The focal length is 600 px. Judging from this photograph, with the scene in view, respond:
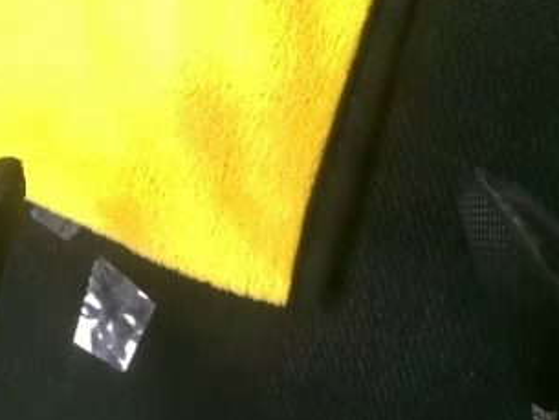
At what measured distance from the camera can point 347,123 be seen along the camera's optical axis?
0.470 feet

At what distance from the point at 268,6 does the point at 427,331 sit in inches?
3.35

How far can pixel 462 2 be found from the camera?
0.140m

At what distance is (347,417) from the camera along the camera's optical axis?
15.3 cm

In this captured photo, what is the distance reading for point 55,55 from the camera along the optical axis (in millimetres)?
148

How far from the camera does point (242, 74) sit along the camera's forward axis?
142 mm

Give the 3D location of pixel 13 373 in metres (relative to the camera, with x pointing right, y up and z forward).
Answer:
(-0.078, -0.048, 0.165)

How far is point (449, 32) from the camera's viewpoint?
141 mm

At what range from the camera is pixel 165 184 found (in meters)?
0.149

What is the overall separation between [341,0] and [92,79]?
64 millimetres

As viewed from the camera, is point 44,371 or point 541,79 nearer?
point 541,79

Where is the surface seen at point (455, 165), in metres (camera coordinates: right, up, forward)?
(0.039, 0.010, 0.144)

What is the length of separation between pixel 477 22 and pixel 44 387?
5.80 inches

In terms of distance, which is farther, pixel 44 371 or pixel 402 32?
pixel 44 371

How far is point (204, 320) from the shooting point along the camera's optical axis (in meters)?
0.156

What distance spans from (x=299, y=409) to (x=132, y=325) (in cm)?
4.9

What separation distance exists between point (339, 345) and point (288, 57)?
71mm

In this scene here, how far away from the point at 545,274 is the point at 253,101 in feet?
0.241

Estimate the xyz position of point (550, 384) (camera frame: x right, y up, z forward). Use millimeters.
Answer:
(41, -27, 99)

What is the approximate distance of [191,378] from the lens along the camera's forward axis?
6.21 inches
